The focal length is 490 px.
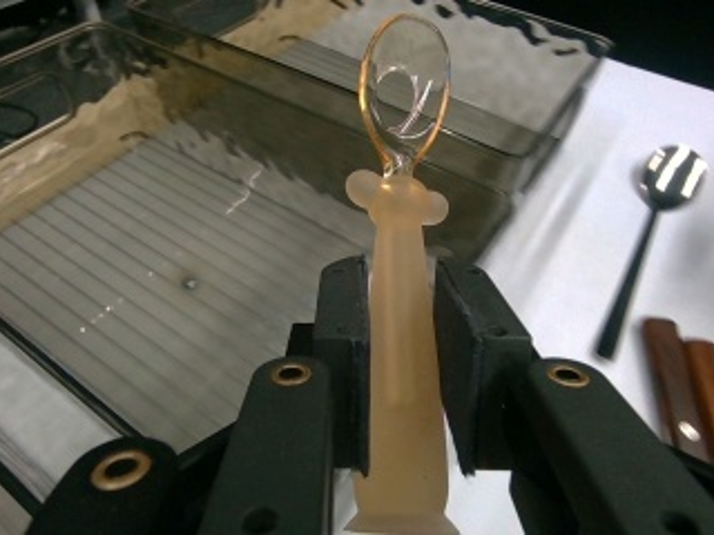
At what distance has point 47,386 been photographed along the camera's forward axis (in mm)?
215

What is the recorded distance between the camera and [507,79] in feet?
1.126

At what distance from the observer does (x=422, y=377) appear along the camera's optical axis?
8.7 centimetres

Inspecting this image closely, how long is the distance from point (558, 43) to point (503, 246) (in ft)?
0.463

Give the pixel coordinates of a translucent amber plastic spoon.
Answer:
(402,257)

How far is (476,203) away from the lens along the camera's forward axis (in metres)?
0.210

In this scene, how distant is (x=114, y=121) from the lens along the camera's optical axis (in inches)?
12.37

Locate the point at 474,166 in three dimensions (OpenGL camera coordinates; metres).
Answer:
(0.053, 0.046, -0.220)

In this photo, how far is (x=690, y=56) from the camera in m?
0.492

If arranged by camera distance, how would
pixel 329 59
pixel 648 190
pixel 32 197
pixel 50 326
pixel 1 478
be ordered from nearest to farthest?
1. pixel 1 478
2. pixel 50 326
3. pixel 32 197
4. pixel 648 190
5. pixel 329 59

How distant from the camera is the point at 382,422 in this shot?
0.263 feet

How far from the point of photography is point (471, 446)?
0.076 metres

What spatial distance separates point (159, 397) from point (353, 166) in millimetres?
145

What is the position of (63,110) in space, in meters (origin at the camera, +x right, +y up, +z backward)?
(-0.175, 0.094, -0.286)

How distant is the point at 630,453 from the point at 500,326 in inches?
1.05

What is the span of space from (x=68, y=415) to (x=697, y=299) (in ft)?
1.057

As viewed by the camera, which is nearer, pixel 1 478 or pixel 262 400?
pixel 262 400

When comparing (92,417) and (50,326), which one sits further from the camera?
(50,326)
